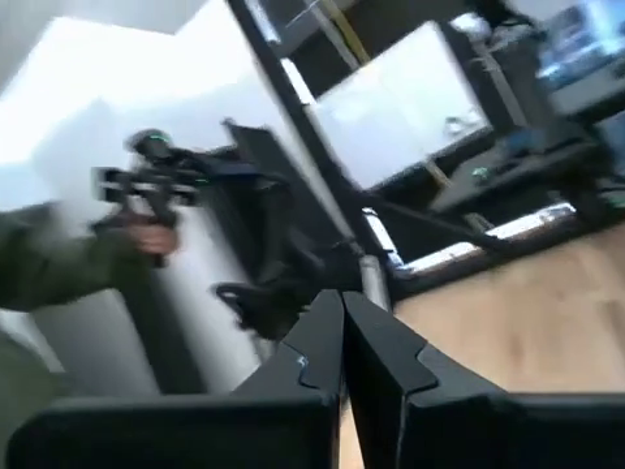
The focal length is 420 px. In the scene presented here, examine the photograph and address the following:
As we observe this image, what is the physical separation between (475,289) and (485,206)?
50.2cm

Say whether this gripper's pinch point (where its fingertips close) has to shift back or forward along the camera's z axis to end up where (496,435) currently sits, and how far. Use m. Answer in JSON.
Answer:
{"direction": "back", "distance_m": 0.071}

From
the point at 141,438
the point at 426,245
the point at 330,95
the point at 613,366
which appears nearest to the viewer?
the point at 141,438

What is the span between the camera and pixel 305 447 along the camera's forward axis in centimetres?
3.6

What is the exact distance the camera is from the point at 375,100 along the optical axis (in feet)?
11.877

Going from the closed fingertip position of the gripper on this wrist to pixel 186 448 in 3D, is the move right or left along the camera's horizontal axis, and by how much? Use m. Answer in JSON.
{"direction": "left", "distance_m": 0.020}

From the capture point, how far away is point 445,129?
3.471m

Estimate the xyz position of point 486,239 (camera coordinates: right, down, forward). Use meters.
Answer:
(0.309, 0.008, 0.754)

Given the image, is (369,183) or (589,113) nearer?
(589,113)

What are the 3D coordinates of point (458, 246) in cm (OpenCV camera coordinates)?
(28.2, 2.4, 81.8)

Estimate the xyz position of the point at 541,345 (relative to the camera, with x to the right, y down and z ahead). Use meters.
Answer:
(0.256, 0.125, 0.474)

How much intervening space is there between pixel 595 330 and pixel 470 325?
176 millimetres

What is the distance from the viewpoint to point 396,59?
11.338 feet

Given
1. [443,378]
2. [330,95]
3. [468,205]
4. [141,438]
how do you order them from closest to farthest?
[141,438] < [443,378] < [468,205] < [330,95]

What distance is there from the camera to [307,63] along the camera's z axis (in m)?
3.813

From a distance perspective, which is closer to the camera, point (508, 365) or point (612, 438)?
point (612, 438)

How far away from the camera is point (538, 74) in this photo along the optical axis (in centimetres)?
70.5

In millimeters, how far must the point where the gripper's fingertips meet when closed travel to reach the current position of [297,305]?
892

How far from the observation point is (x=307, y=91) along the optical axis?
12.760 feet

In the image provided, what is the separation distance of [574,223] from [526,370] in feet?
1.159

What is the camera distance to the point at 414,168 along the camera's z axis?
12.113 ft

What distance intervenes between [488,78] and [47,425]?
374.2cm

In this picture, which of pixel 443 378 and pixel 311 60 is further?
pixel 311 60

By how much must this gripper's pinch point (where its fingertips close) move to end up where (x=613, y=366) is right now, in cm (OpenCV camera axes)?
(26.5, 10.2, 27.6)

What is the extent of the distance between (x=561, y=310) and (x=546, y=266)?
0.506ft

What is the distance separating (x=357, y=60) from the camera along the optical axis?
11.867ft

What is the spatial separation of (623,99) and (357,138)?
293.1 cm
